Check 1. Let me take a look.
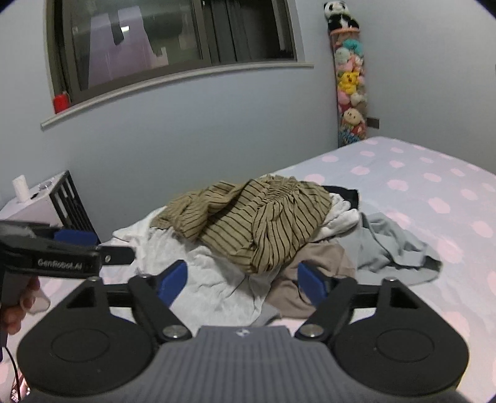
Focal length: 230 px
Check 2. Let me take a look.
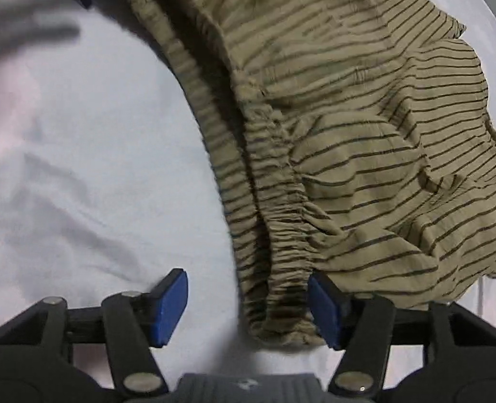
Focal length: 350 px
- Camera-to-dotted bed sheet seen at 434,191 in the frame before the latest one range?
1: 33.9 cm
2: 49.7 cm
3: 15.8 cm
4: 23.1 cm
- 2
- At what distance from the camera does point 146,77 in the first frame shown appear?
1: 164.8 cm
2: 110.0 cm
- 2
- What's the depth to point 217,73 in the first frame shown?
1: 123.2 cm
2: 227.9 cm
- 1
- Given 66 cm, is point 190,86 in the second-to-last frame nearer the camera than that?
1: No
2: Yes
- 1
